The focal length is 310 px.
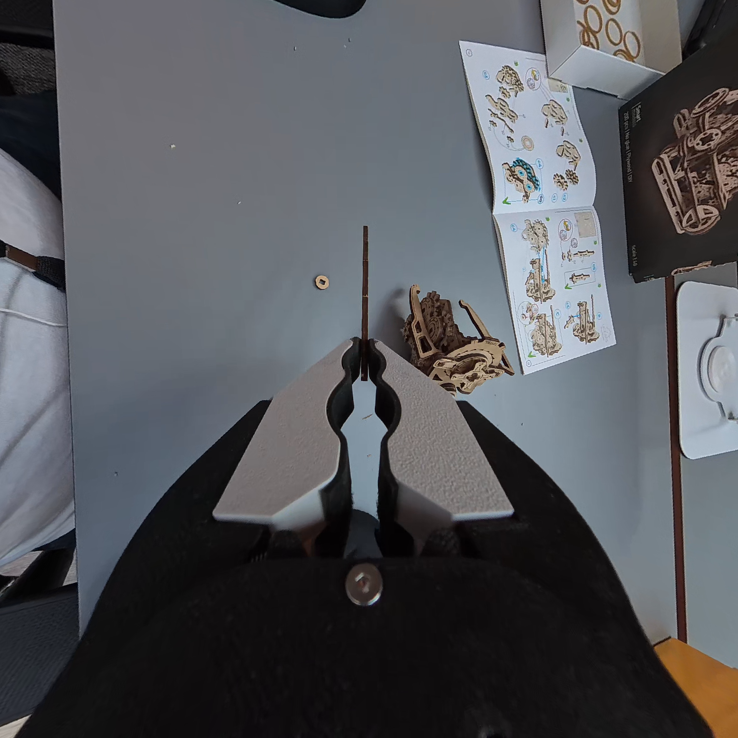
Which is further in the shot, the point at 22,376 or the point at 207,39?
the point at 207,39

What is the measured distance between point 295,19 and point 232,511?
32.3cm

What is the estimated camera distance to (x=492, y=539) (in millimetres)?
60

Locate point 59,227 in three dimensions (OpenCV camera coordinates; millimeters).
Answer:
(-210, -96, 210)

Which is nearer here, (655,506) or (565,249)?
(565,249)

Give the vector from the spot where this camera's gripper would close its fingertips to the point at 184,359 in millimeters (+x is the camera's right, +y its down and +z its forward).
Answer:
(-115, 7, 43)

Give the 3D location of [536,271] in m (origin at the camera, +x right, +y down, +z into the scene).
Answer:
(0.164, -0.095, 0.303)

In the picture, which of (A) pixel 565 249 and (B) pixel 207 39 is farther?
(A) pixel 565 249

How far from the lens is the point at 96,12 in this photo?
181mm

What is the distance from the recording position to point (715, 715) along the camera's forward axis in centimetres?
28.2

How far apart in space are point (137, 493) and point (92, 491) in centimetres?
2.2

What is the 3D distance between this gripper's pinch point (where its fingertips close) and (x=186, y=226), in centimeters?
14.5

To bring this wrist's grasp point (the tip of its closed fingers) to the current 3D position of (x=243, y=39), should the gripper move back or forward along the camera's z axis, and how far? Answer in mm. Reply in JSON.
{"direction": "forward", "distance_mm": 57}

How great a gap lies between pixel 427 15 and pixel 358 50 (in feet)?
0.27

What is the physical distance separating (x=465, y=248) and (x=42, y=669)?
0.50 m

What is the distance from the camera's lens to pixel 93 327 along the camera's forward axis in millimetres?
179

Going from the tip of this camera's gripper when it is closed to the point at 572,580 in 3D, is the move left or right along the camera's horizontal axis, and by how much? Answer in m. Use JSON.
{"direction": "right", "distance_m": 0.037}

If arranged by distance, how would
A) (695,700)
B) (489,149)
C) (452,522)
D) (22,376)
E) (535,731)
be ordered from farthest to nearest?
(695,700)
(489,149)
(22,376)
(452,522)
(535,731)

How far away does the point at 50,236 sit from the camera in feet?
0.66

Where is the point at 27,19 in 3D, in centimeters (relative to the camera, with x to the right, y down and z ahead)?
(-27.6, -28.3, 25.0)

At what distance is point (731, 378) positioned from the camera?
0.42 meters

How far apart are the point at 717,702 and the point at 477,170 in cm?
54.9

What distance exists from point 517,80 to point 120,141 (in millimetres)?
341

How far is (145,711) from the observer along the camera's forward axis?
1.52 inches

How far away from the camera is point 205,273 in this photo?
0.20 meters

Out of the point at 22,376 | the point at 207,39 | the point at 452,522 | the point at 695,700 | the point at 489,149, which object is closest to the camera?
the point at 452,522

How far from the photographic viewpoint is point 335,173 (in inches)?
9.15
